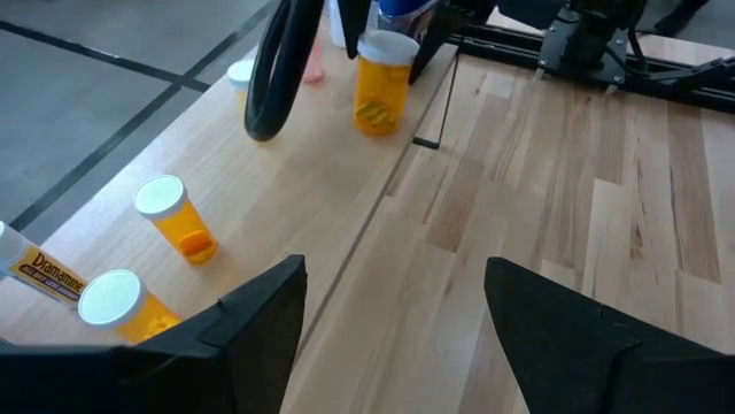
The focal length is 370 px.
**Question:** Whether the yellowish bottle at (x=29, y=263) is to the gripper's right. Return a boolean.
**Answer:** false

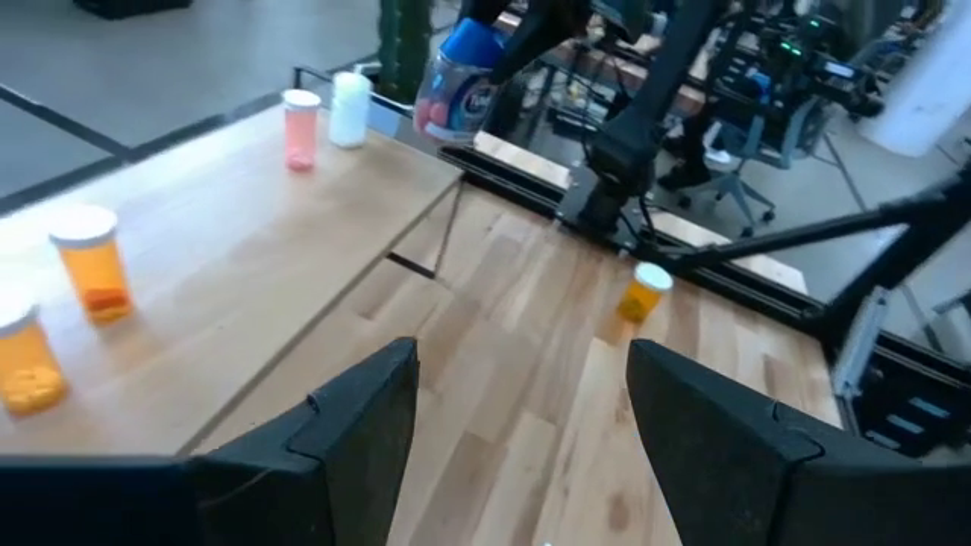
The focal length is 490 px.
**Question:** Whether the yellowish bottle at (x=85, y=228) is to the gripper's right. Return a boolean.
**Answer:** false

